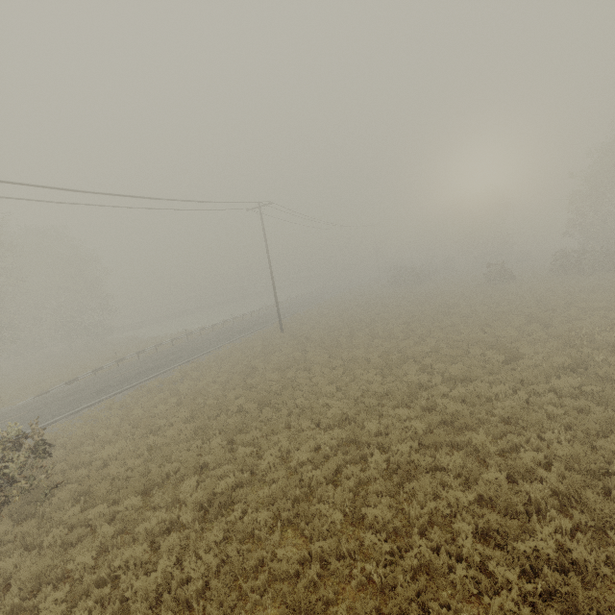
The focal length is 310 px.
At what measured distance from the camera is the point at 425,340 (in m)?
19.0

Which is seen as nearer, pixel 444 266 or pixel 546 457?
pixel 546 457

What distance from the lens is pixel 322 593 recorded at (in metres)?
5.39

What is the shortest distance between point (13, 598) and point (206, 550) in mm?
4030

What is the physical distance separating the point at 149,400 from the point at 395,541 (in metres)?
15.6

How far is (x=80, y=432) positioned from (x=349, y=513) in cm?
1332

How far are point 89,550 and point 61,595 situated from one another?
0.86 meters

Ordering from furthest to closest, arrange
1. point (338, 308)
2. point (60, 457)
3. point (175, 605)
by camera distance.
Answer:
point (338, 308)
point (60, 457)
point (175, 605)

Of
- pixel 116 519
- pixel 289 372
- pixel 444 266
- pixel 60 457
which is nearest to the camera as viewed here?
pixel 116 519

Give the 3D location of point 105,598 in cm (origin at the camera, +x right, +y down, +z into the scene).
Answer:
(-396, 569, 602)

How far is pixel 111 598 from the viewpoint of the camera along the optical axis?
6129mm

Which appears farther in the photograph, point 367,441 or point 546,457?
point 367,441

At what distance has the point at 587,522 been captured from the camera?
6184 millimetres

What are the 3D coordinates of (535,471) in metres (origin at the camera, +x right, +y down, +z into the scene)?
(5.40, 3.88, 7.28)

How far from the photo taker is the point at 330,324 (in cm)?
2822

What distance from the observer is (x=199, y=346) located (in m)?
29.3

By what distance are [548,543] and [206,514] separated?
7723 millimetres

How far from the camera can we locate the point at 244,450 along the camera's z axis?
10133 mm

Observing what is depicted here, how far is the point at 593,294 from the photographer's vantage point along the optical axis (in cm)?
2155

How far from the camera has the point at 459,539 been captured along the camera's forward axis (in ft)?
19.0

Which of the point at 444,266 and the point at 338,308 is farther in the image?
the point at 444,266
